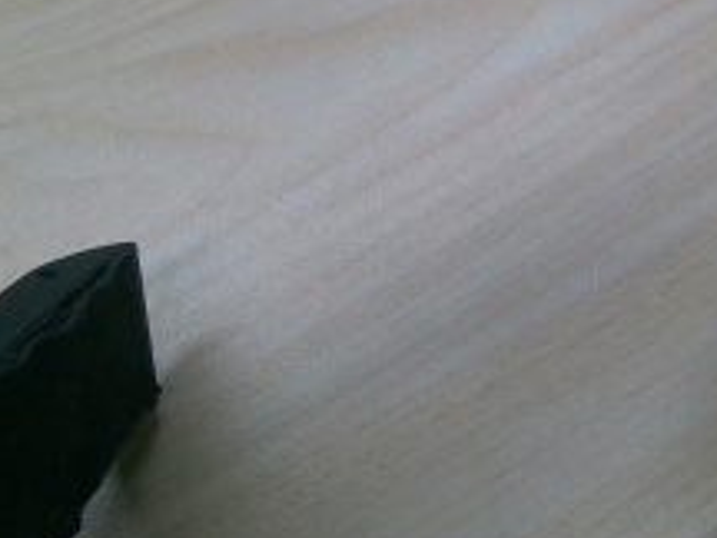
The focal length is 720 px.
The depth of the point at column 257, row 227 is 11cm.
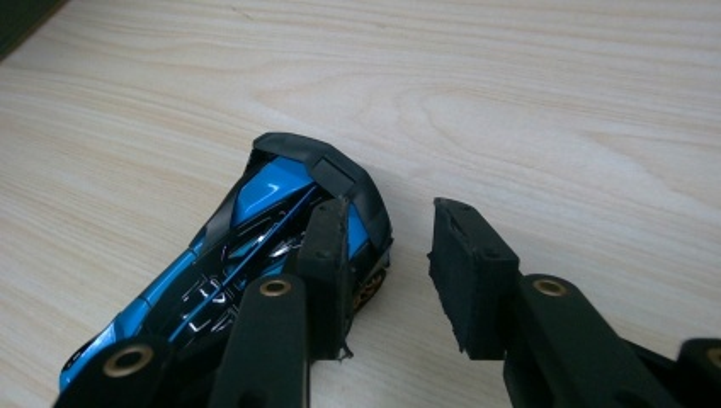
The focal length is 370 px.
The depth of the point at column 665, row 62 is 16cm.
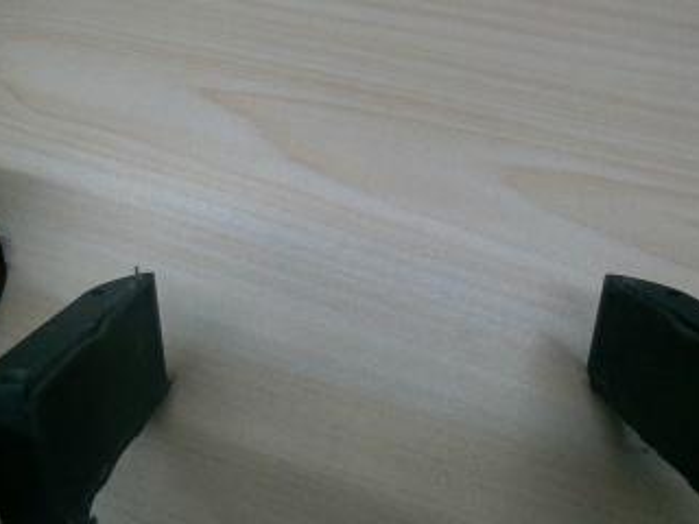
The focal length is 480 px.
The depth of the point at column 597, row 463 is 9cm.
